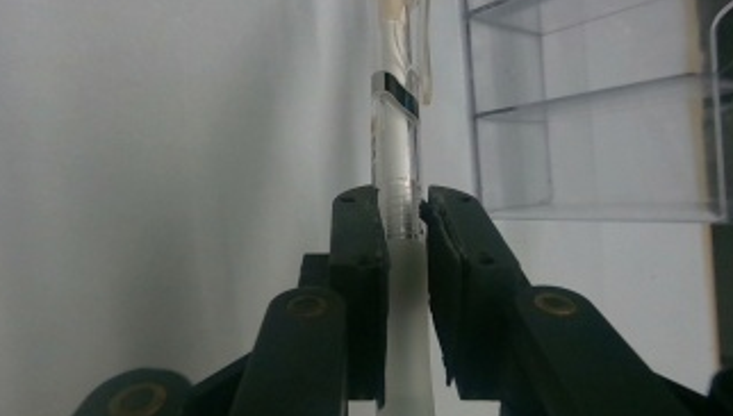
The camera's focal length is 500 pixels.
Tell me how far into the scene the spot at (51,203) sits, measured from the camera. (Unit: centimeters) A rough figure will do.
11 centimeters.

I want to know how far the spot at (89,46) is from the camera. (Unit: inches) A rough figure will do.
5 inches.

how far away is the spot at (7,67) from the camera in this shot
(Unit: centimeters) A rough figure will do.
11 centimeters.

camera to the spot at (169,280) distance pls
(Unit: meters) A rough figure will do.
0.13 meters.

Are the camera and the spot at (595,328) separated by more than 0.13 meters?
No.

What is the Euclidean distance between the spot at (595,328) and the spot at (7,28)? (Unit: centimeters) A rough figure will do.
13 centimeters.

